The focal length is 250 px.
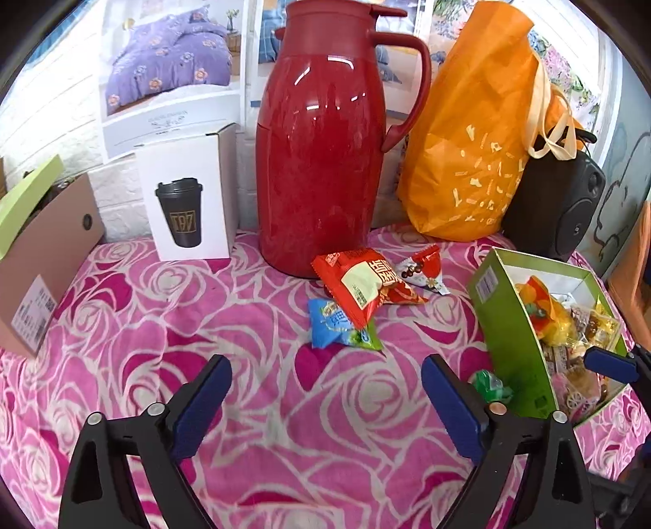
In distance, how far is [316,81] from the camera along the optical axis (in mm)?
155

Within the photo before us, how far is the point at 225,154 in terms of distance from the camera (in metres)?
0.217

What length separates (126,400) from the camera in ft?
0.475

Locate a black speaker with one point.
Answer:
[558, 203]

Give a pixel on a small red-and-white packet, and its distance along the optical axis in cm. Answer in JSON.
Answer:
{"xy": [423, 270], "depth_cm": 25.4}

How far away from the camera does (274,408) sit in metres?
0.168

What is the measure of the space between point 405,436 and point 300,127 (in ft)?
0.861

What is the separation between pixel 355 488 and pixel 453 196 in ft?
0.994

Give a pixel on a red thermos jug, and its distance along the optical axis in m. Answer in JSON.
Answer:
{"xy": [321, 154], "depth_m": 0.198}

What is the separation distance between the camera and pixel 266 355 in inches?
7.76

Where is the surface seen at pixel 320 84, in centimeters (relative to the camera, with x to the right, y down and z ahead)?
(-0.5, -16.7, 15.7)

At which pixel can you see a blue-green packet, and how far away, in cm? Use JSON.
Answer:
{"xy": [337, 327], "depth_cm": 20.2}

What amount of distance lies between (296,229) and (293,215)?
1.5 cm

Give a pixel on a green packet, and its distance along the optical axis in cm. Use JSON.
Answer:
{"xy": [490, 385], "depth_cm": 16.2}

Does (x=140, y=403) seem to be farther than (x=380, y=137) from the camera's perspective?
No

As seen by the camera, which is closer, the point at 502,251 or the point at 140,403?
the point at 140,403

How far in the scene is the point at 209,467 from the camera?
0.423 ft

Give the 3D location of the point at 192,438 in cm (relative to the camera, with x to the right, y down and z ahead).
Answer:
(-4.7, 5.3, 6.6)

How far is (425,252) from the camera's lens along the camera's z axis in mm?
244

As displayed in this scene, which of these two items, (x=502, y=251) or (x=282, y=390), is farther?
(x=502, y=251)

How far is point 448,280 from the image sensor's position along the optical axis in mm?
284

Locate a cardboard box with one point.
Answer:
(41, 260)

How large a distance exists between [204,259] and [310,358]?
17.7cm
